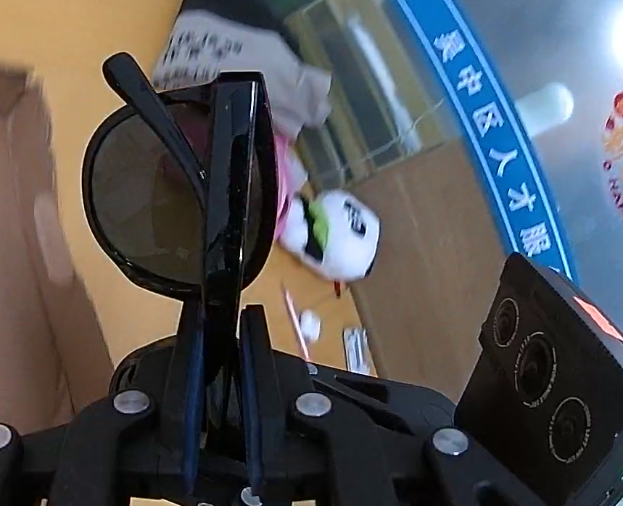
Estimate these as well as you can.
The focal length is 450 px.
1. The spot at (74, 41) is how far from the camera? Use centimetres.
About 49 centimetres.
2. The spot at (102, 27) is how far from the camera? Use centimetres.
About 54 centimetres.
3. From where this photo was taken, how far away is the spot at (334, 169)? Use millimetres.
About 911 millimetres.
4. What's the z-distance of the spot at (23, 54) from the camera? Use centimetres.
About 42 centimetres.
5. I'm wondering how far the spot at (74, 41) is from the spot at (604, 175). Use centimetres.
About 87 centimetres.
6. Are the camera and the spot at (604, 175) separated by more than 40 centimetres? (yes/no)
Yes.
